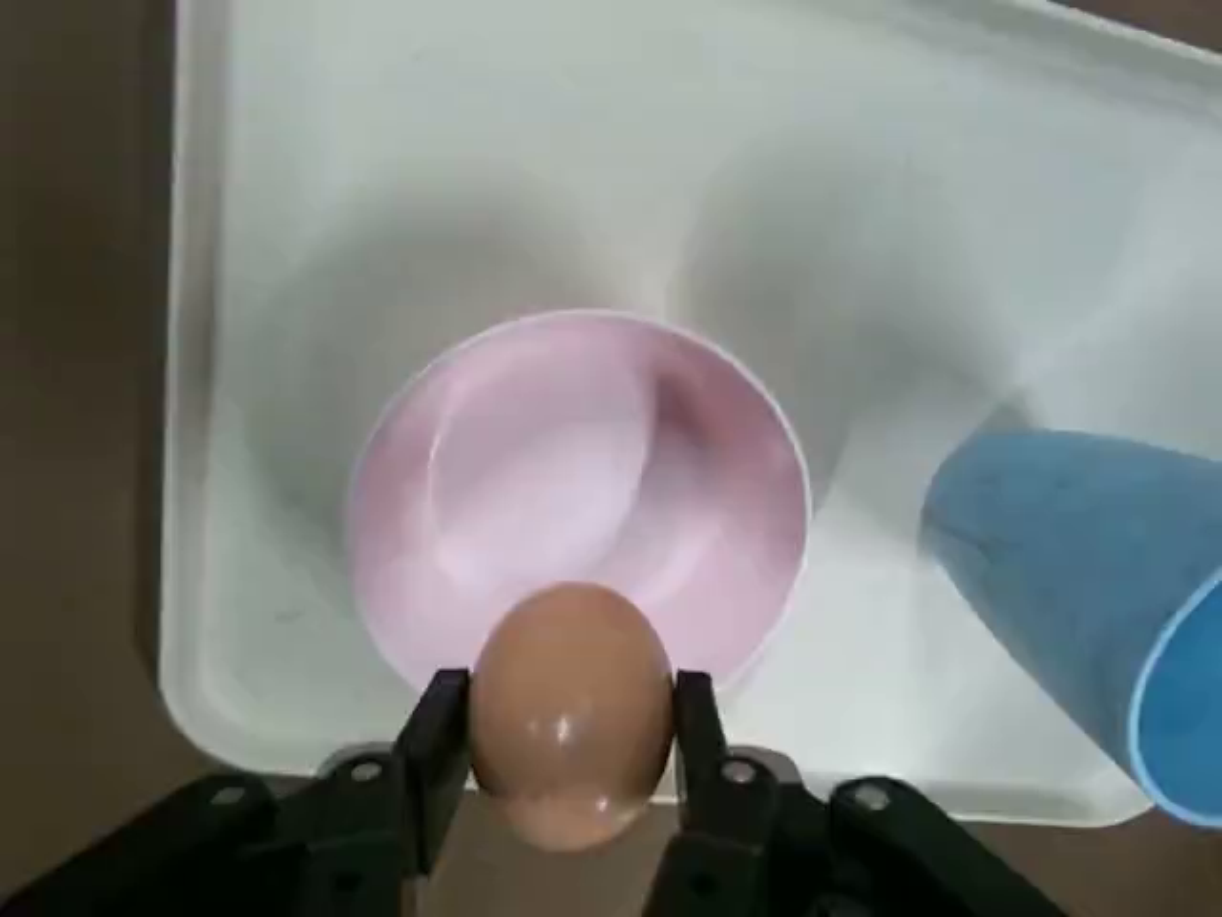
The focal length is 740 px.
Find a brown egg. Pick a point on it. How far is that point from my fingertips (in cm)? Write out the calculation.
Where the fingertips would meet: pixel (575, 709), depth ≈ 15.6 cm
Brown egg: pixel (569, 686), depth ≈ 13.7 cm
Ahead = object depth − fingertip depth = 13.7 − 15.6 = -1.9 cm
Right of the fingertips ≈ 0.0 cm
Down from the fingertips ≈ -1.0 cm
Straight-line distance = √(ahead² + right² + down²) = √((-1.9)² + 0.0² + (-1.0)²) = 2.1 cm
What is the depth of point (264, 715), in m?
0.24
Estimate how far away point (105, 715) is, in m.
0.24
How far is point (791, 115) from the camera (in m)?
0.21
